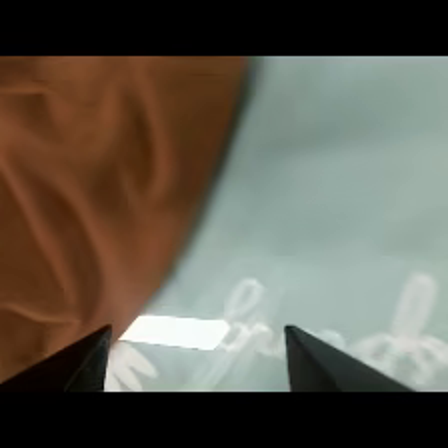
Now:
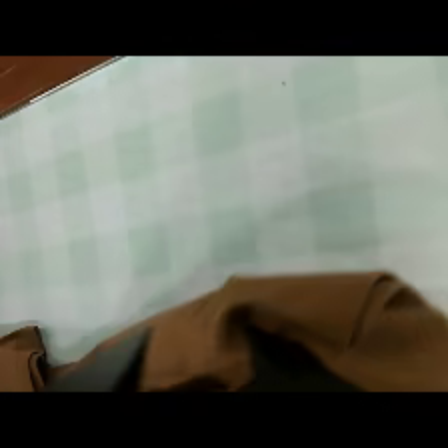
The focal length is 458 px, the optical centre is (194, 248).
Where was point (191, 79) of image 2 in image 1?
out of view
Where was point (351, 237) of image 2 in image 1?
out of view
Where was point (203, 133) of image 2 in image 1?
out of view
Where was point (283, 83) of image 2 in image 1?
out of view
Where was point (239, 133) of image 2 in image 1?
out of view
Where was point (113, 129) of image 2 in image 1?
out of view
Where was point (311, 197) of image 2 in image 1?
out of view
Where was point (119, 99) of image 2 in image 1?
out of view
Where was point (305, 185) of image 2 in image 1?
out of view
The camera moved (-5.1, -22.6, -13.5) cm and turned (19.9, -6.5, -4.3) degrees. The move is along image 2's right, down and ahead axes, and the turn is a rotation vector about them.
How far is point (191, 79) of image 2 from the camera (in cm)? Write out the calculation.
In image 1: out of view, so can't triangulate
Depth ~ 33.0 cm
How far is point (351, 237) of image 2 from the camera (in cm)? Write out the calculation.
In image 1: out of view, so can't triangulate
Depth ~ 28.0 cm
